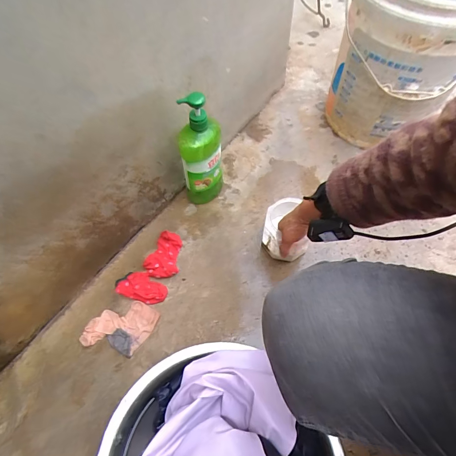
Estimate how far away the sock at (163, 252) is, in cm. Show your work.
Opposite edges: (164, 230), (164, 278)
Actual size: about 10.4 cm
Size in pixels = 278 - 230 = 48 px
Focal length: about 320 px
Distance = focal length * actual size / size in pixels = 320 * 10.4 / 48 = 69.3 cm
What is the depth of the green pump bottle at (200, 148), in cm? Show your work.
Opposite edges: (197, 91), (202, 204)
Actual size: about 23.8 cm
Size in pixels = sqrt((202 - 197)^2 + (204 - 91)^2) = 113 px
Distance = focal length * actual size / size in pixels = 320 * 23.8 / 113 = 67.4 cm
